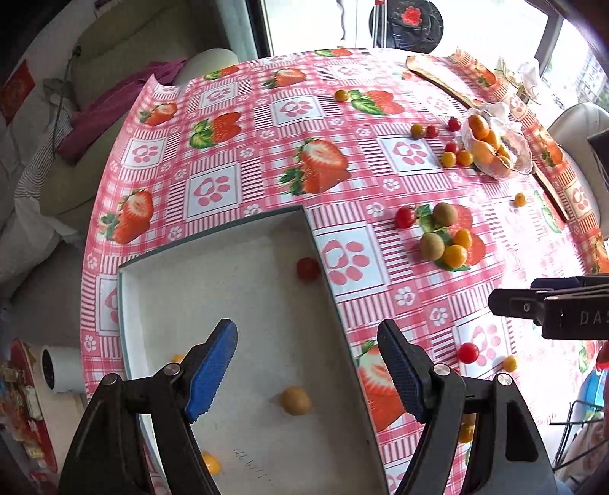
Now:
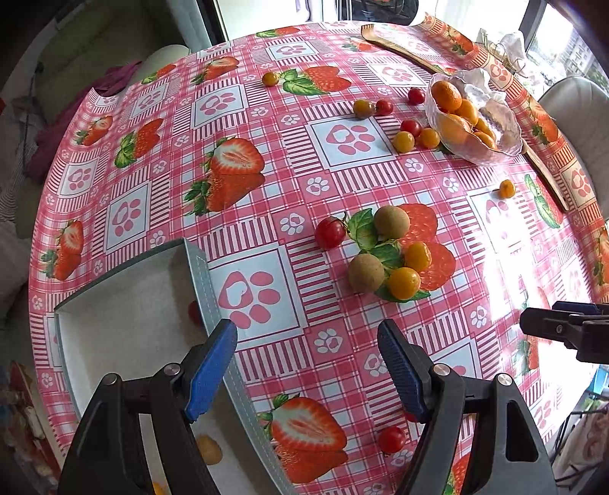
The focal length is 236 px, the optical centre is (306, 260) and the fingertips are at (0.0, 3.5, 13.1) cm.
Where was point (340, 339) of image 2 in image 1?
[413, 295]
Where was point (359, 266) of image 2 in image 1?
[427, 241]
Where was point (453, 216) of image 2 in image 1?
[483, 216]
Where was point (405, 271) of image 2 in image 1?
[457, 247]
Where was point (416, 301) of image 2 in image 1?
[461, 271]
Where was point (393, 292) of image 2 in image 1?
[448, 262]
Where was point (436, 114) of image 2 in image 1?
[470, 140]
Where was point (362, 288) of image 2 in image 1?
[428, 257]
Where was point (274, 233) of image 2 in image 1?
[362, 215]
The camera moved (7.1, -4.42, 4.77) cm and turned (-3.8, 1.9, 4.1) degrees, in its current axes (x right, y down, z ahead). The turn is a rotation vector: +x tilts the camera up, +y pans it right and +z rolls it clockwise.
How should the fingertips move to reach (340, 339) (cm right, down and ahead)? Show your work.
In image 1: (413, 295)
Lens distortion: small
With the camera's turn undone = (413, 295) rotated by (3.8, -1.9, -4.1) degrees = (405, 271)
Parallax in y = 271 - 339 = -68 px
Pixels from centre = 271 - 260 = 11 px
Depth = (focal length * move down - pixels from centre * move ahead) / parallax = (236 * (-4.42) - 11 * 4.77) / (-68) = (-1043.12 - 52.47) / (-68) = -1095.59 / (-68) = 16.1 cm
Right of the camera ≈ 2.4 cm
Down from the camera ≈ 5.7 cm
Offset = (right, down, depth) - fingertips = (2.4, 5.7, 16.1) - (0.0, 3.5, 13.1) = (2.4, 2.2, 3.0) cm
Between the fingers? no
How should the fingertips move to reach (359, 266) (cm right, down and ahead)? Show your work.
In image 1: (427, 241)
Lens distortion: too large to triangulate
Depth by eye ≈ 15.3 cm
Right of the camera = (x - centre x) * depth / focal length = (359 - 306) * 15.3 / 236 = 3.4 cm
Down from the camera = (y - centre y) * depth / focal length = (266 - 260) * 15.3 / 236 = 0.4 cm
Offset = (right, down, depth) - fingertips = (3.4, 0.4, 15.3) - (0.0, 3.5, 13.1) = (3.4, -3.1, 2.2) cm
Between the fingers? no
